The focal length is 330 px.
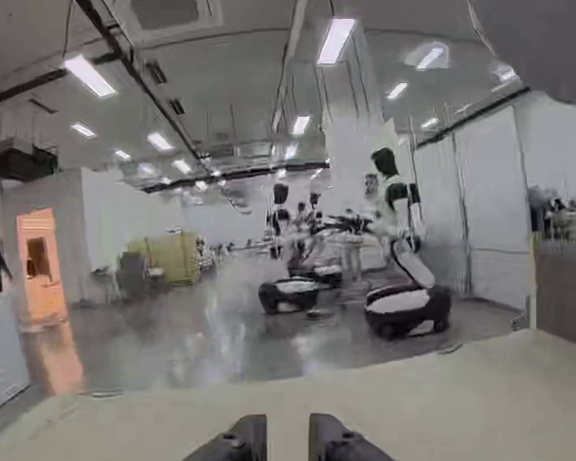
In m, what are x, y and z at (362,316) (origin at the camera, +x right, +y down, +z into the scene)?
(0.768, 0.871, 3.291)

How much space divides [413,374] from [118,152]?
27.359 feet

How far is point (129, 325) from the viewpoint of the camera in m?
4.35

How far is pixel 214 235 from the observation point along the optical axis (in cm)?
770.4

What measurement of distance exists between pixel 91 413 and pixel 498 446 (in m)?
1.17

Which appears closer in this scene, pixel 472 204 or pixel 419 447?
pixel 419 447

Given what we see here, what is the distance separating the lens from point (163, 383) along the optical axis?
7.263ft

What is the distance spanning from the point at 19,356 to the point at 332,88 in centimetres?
627.7

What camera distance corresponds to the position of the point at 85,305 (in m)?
6.01

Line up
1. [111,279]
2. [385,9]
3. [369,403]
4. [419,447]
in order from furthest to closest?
1. [111,279]
2. [385,9]
3. [369,403]
4. [419,447]

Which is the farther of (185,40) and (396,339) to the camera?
(185,40)

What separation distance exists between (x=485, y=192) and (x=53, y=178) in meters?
7.67

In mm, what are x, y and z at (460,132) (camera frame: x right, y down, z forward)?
(1771, -1057, 3092)

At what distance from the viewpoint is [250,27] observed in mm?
5673

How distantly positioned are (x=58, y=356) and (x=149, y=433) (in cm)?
329.2

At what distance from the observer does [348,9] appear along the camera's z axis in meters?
5.37

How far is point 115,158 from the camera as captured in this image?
7.46 meters

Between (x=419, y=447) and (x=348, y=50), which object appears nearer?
(x=419, y=447)

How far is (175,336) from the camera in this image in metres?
3.54

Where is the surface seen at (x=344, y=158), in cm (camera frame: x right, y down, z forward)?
(103.8, -134.6, 604.5)

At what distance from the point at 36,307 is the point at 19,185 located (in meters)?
2.77

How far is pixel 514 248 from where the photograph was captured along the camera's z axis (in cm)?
248.0

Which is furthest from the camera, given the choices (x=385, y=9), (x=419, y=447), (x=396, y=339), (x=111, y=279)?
(x=111, y=279)
